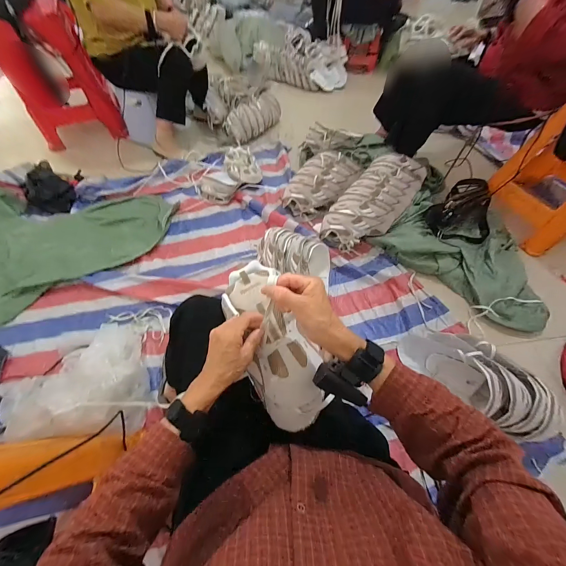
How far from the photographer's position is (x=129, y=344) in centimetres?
75.5

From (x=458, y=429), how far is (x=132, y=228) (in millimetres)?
1133

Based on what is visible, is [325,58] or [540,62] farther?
[325,58]

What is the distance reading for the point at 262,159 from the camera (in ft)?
4.19

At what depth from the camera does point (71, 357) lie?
745 millimetres

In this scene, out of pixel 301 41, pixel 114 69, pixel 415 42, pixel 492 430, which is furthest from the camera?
pixel 301 41

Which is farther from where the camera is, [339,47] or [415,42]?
[339,47]

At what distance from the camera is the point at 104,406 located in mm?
574

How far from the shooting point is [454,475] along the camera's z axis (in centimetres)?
25.2

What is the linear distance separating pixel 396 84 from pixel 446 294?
0.91 m

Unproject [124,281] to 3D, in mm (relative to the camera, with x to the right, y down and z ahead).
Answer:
(-567, -7, 903)

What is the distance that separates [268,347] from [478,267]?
894 millimetres

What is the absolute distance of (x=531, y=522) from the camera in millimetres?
190

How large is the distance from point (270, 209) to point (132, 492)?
98.5cm

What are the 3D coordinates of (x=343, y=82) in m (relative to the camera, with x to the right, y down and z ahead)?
(0.407, -1.345, 1.691)

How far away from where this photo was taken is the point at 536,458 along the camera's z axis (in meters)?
0.65

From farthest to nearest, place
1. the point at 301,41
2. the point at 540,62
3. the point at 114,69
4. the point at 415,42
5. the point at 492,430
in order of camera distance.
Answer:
the point at 301,41 > the point at 114,69 > the point at 415,42 > the point at 540,62 > the point at 492,430

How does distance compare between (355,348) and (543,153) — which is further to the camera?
(543,153)

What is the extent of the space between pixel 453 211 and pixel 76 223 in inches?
58.78

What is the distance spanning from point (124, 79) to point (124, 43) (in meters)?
0.14

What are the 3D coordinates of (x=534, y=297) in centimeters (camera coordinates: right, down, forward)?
(84.8, 4.9, 85.0)

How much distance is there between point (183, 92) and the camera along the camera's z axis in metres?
1.17

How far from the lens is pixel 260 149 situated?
1.29 meters
